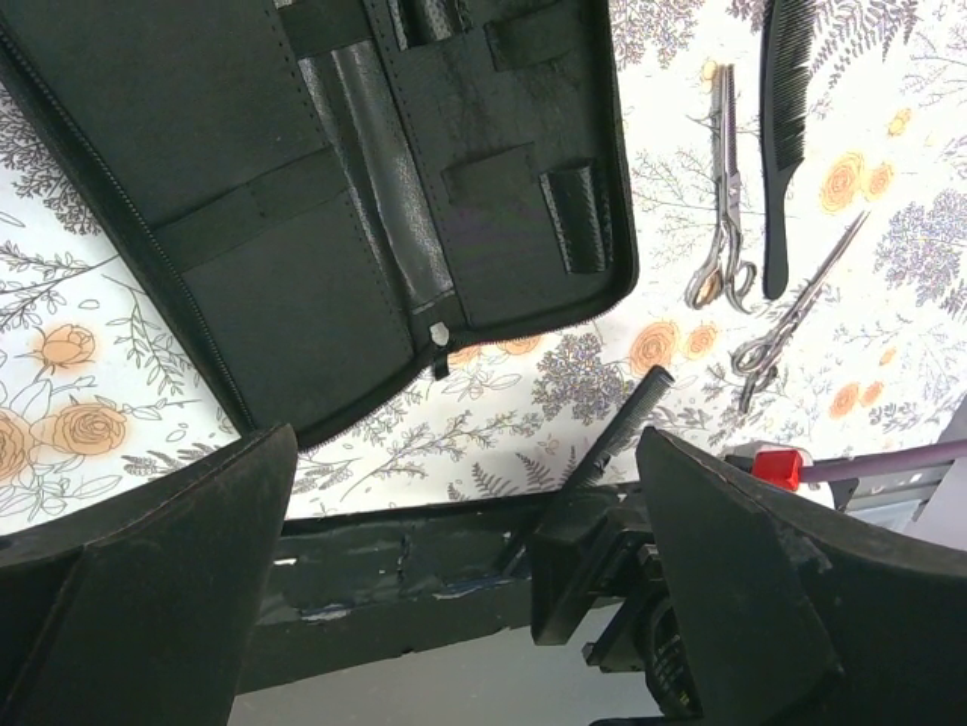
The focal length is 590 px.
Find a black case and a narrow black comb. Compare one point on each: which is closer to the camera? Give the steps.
Black case: at (348, 189), depth ≈ 24.9 cm
Narrow black comb: at (787, 31), depth ≈ 31.8 cm
Comparison: 24.9 < 31.8
Answer: black case
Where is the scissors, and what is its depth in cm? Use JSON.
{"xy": [753, 359], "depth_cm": 44.0}
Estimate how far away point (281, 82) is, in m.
0.220
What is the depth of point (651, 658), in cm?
28.9
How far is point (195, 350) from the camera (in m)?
0.238
